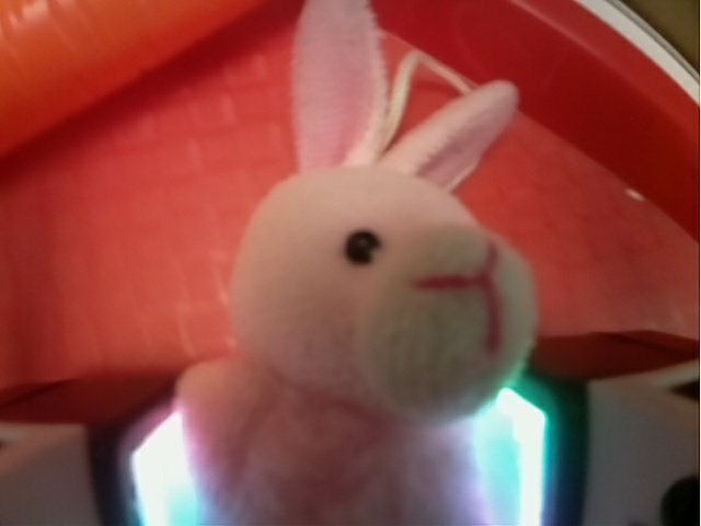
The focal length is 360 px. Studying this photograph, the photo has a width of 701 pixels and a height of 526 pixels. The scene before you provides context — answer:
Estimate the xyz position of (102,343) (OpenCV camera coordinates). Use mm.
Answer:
(-43, 14, 66)

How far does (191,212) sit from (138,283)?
0.055 feet

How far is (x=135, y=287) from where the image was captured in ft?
0.221

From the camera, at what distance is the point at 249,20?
0.068 metres

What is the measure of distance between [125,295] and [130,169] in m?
0.025

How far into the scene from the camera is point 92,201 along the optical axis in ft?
0.224

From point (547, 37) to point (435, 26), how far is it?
21mm

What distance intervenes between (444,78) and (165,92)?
5.7cm

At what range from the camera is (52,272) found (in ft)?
0.217

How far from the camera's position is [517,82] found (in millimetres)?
70

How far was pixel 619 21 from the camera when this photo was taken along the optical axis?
0.297ft

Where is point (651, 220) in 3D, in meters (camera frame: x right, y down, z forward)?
(0.071, -0.011, 0.075)

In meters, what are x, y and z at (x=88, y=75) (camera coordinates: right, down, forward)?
(-0.044, -0.035, 0.060)

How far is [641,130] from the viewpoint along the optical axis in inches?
2.55

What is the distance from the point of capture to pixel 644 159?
0.226 ft

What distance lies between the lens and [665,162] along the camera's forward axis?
67 millimetres

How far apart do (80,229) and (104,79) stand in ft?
0.094

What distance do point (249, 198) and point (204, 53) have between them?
0.030 m
